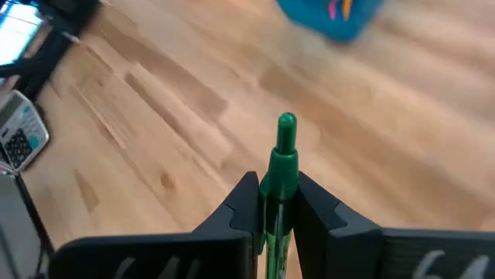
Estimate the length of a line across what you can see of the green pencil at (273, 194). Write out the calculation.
Physical span ≈ 1.2 cm
Endpoints: (259, 193), (293, 197)
Apparent span = √((293 - 259)² + (197 - 193)²) = 34 px
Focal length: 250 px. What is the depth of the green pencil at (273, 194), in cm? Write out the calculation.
Depth = focal length · physical span / apparent span = 250 · 1.2 / 34 = 8.8 cm
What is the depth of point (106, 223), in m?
0.41
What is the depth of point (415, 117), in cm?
26.7
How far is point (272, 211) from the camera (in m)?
0.09
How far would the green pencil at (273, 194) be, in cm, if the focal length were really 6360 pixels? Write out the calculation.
Depth = focal length · physical span / apparent span = 6360 · 1.2 / 34 = 224.5 cm
